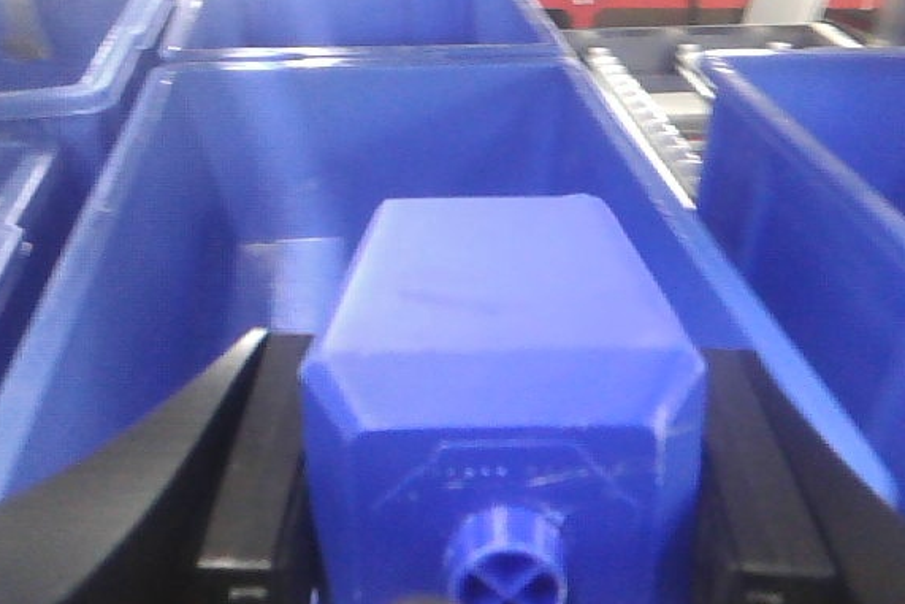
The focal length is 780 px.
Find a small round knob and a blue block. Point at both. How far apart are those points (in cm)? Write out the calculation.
Small round knob: at (503, 585), depth ≈ 8.1 cm
Blue block: at (507, 359), depth ≈ 8.3 cm
Difference across the image ≈ 2.3 cm
Depth difference = 8.3 - 8.1 = 0.2 cm
Total distance = √(difference across the image² + depth difference²) = √(2.3² + 0.2²) = 2.3 cm
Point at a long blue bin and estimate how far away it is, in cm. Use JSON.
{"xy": [200, 198], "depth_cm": 63.3}
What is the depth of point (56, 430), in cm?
35.3
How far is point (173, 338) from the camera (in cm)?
53.7
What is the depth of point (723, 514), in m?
0.081
